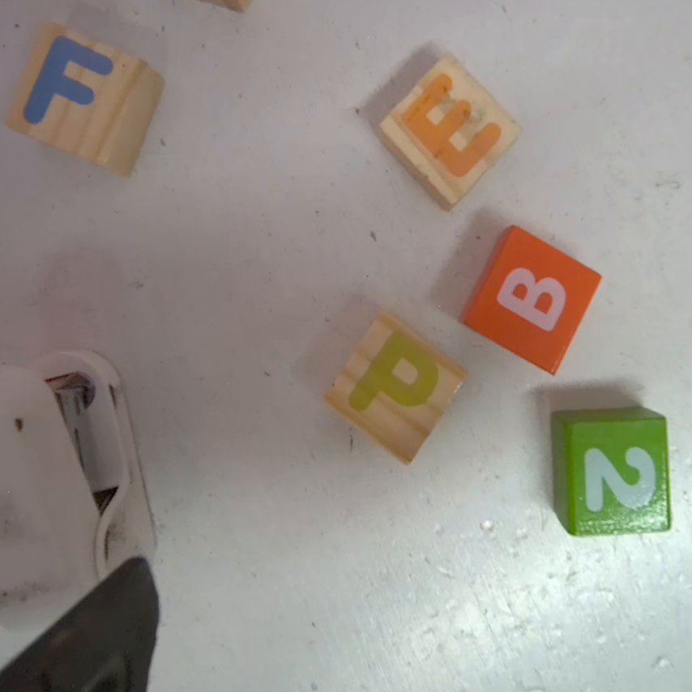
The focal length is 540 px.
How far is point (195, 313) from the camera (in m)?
0.163
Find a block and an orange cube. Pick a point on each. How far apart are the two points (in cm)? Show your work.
Block: at (395, 385), depth ≈ 15.0 cm
Orange cube: at (536, 290), depth ≈ 15.3 cm
Difference across the image ≈ 4.7 cm
Depth difference = 15.3 - 15.0 = 0.3 cm
Distance = √(difference across the image² + depth difference²) = √(4.7² + 0.3²) = 4.7 cm
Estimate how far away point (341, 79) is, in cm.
16.7
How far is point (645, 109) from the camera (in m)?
0.169
